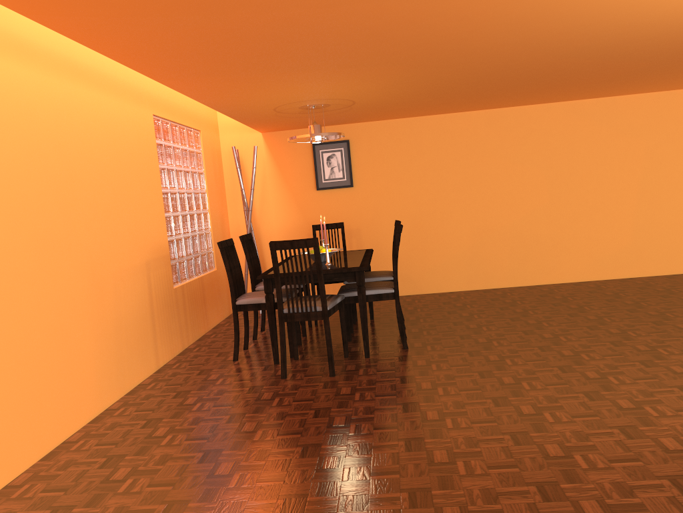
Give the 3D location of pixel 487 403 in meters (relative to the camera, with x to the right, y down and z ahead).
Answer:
(0.68, 0.68, 2.75)

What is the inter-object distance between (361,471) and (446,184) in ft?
12.9

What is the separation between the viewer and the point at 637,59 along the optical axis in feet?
12.5

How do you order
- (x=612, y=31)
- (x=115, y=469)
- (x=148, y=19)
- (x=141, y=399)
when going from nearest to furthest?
(x=148, y=19)
(x=115, y=469)
(x=612, y=31)
(x=141, y=399)

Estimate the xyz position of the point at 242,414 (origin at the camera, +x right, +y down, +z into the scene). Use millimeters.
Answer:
(-485, 773, 2899)

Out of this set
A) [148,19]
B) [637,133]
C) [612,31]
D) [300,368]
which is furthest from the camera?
[637,133]

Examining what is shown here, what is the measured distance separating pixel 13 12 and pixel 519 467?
285 centimetres

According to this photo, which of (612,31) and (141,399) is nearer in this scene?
(612,31)

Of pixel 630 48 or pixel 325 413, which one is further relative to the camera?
pixel 630 48

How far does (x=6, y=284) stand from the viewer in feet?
8.02

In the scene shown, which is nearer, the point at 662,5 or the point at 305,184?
the point at 662,5

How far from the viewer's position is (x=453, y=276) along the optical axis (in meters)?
5.79

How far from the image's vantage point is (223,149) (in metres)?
5.84

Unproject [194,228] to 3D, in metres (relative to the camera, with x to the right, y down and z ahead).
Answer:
(-1.22, -0.23, 4.91)

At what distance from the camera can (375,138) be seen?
5714mm

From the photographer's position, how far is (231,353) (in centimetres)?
414

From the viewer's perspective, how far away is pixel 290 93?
3.88m

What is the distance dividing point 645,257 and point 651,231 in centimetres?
25

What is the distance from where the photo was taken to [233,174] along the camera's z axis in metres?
5.86

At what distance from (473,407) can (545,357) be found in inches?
35.0

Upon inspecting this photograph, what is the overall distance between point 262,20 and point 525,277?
4185mm

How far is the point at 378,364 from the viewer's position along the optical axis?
3.54 metres

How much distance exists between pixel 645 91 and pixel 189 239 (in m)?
4.23
